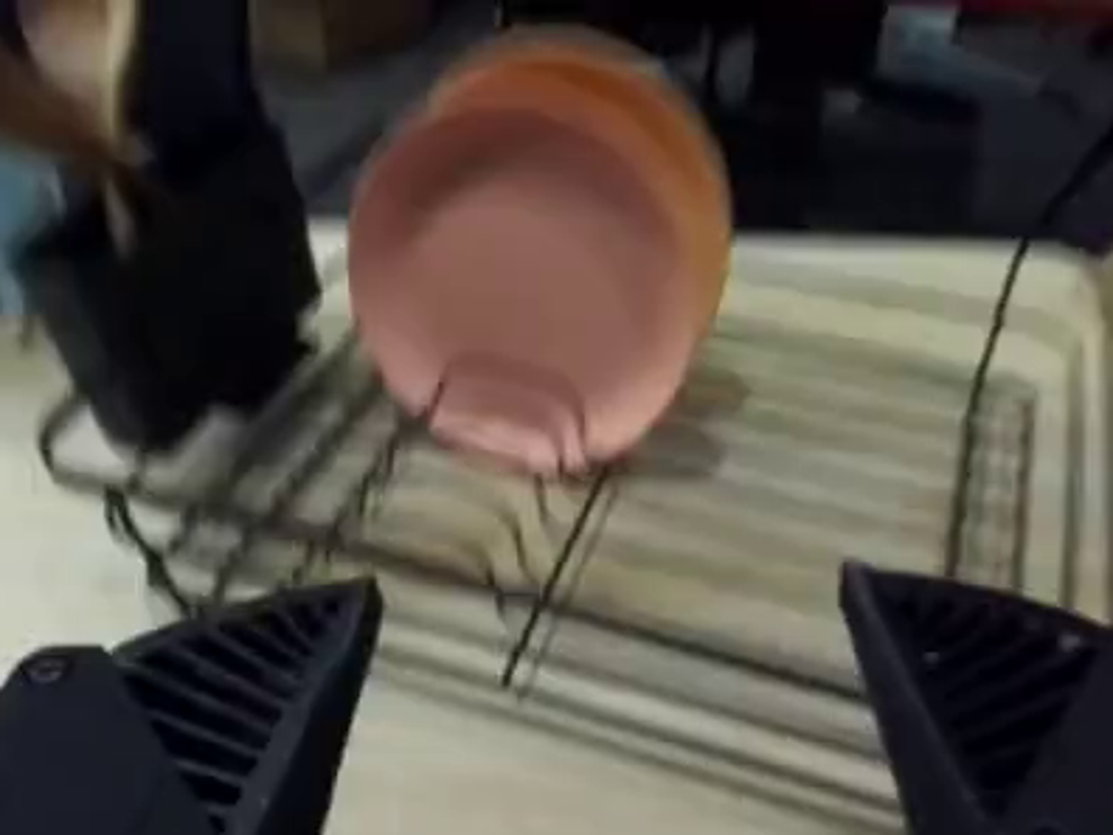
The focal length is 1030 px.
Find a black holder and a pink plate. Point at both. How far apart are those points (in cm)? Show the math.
Black holder: at (170, 313), depth ≈ 45.8 cm
Pink plate: at (524, 296), depth ≈ 49.9 cm
Difference in the image plane ≈ 15.6 cm
Depth difference = 49.9 - 45.8 = 4.1 cm
Total distance = √(difference in the image plane² + depth difference²) = √(15.6² + 4.1²) = 16.1 cm
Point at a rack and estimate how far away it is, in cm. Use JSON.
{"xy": [630, 574], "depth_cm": 47.7}
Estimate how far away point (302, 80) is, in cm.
321.2
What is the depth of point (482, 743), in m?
0.414
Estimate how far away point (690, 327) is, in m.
0.467
